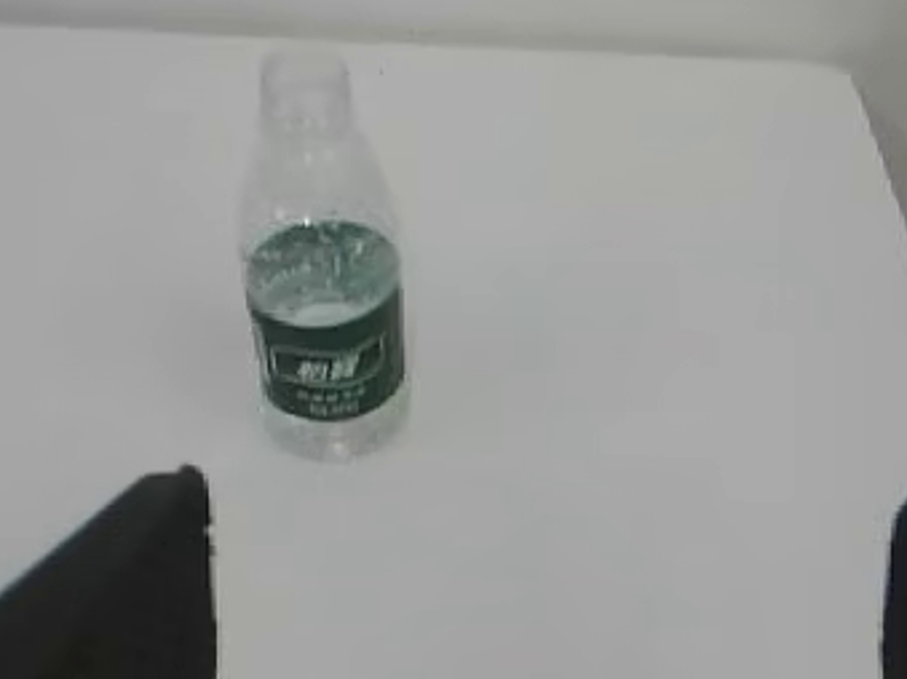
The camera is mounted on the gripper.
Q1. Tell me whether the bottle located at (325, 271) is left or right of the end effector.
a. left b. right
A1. a. left

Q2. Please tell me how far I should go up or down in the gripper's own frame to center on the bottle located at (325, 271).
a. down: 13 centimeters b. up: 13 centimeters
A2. a. down: 13 centimeters

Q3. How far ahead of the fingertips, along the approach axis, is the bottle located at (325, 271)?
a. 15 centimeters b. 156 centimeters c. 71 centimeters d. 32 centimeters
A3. d. 32 centimeters

